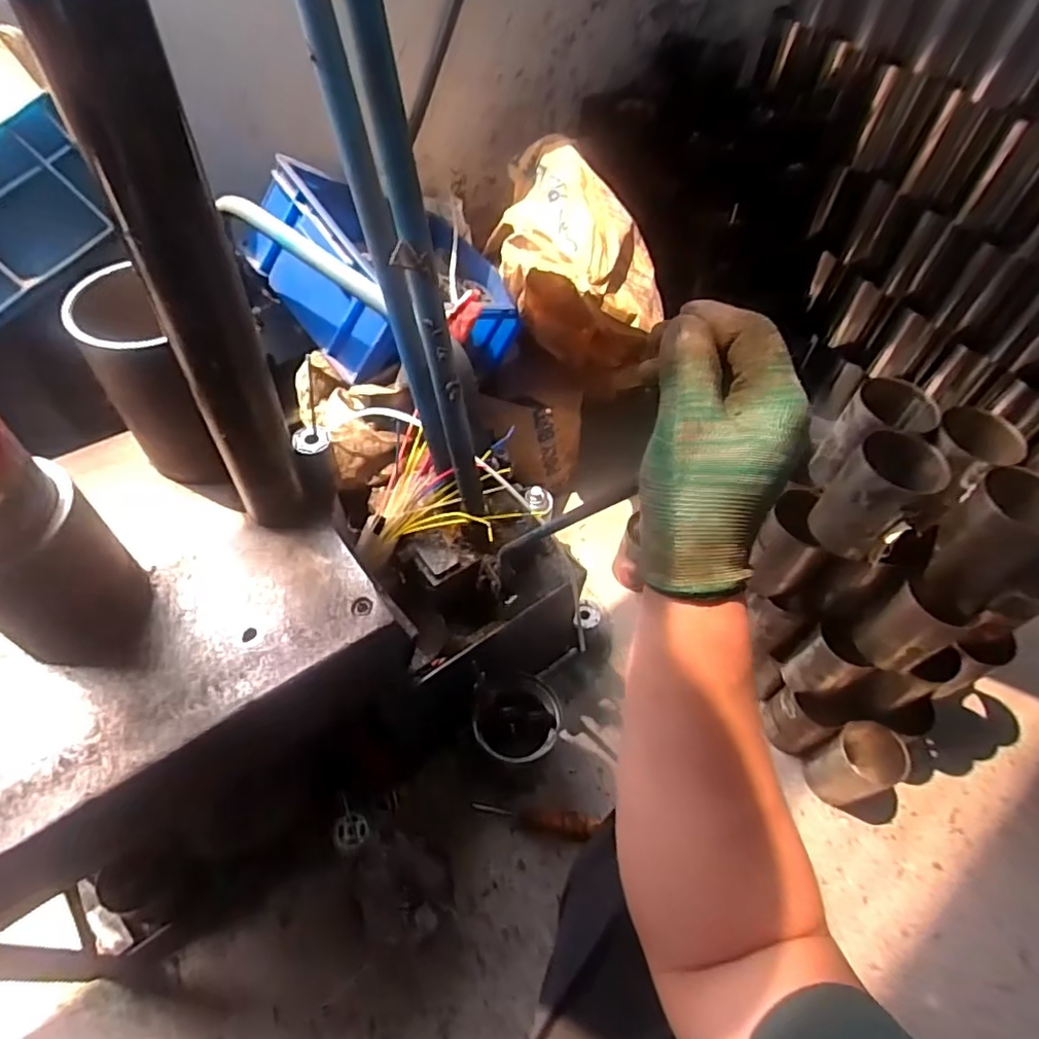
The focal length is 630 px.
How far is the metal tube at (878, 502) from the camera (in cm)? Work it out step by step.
Edge pixels: (814, 539), (929, 442)
Real size ≈ 17.6 cm
Size in the image = √((929 - 814)² + (539 - 442)²) = 150 px
Depth = focal length · real size / size in the image = 630 · 17.6 / 150 = 73.9 cm
